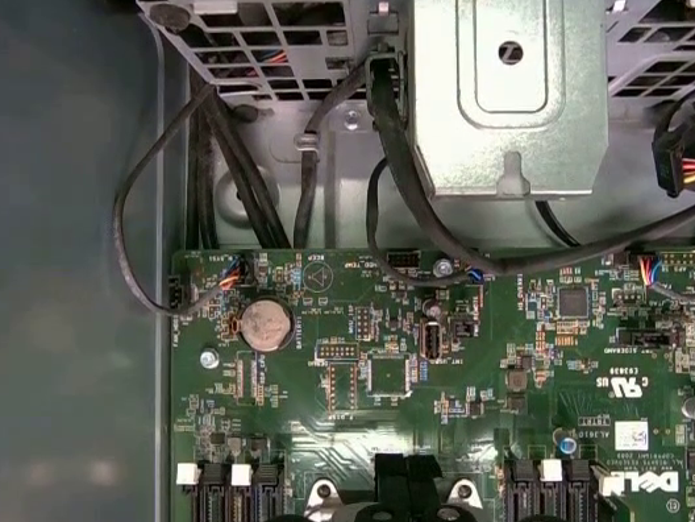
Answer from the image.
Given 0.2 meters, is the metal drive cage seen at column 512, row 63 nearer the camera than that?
yes

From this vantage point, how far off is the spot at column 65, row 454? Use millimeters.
approximately 149 millimeters

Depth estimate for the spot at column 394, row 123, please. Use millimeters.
approximately 137 millimeters

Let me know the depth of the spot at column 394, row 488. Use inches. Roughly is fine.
approximately 5 inches

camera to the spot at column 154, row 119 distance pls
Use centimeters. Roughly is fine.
approximately 20 centimeters

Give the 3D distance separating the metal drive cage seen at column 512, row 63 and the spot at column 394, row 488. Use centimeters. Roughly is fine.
approximately 11 centimeters

